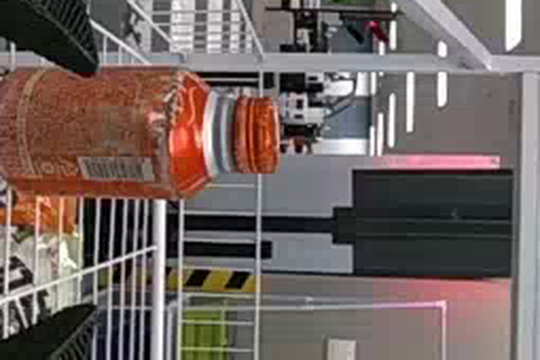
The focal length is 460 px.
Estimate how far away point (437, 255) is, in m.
1.398
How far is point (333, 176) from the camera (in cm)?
208.7
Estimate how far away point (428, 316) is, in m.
2.022
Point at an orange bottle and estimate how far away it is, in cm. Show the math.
Position in the image: (102, 132)
Opposite edges: (132, 66), (132, 198)
Apparent size = 198 - 66 = 132 px
Real size: about 6.2 cm
Distance = focal length * real size / apparent size = 460 * 6.2 / 132 = 21.6 cm
